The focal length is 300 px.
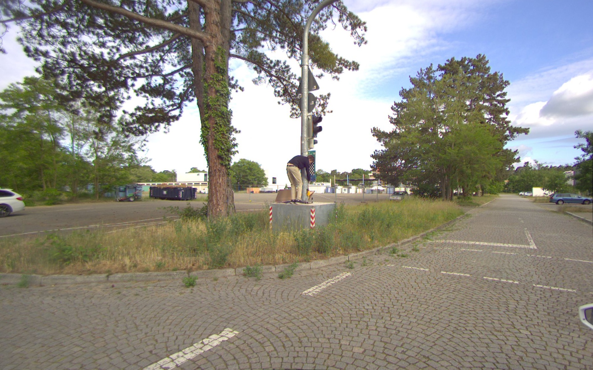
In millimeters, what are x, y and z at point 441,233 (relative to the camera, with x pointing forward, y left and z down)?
(10959, -5129, 1617)

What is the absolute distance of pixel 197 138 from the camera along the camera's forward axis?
9677mm

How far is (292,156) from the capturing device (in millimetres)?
8155

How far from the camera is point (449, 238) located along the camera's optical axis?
946cm

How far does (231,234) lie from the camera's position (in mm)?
7531

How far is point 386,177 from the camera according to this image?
42.8 metres

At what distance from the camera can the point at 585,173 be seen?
23.0 metres

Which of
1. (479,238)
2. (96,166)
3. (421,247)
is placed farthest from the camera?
(96,166)

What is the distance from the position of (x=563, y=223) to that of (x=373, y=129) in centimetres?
3380

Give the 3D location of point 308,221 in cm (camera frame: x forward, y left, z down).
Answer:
(789, -25, 85)

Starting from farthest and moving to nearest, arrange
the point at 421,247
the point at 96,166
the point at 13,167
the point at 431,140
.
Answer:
the point at 431,140 → the point at 96,166 → the point at 13,167 → the point at 421,247

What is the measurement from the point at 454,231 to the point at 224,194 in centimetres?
850

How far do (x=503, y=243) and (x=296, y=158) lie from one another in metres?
6.29

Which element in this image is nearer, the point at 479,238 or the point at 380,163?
the point at 479,238

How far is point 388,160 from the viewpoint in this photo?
139ft

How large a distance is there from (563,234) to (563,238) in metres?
0.97

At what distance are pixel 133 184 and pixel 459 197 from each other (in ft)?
127

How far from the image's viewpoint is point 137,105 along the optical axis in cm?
1295

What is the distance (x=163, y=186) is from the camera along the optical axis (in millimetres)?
38293

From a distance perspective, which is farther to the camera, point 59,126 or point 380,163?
point 380,163

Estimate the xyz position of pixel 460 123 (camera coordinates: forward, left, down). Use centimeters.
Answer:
(3050, -1618, -618)

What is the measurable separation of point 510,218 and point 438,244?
977 centimetres
